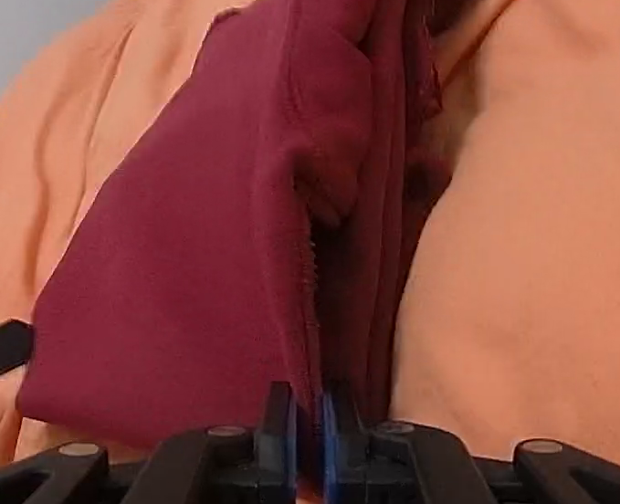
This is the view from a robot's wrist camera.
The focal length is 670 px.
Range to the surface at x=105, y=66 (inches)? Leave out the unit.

30.6

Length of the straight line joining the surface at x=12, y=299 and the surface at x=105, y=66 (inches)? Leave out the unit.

13.6

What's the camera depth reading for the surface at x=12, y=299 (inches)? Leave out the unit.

22.1

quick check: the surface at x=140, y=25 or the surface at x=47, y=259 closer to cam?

surface at x=47, y=259

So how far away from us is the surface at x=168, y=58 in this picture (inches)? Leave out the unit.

22.6

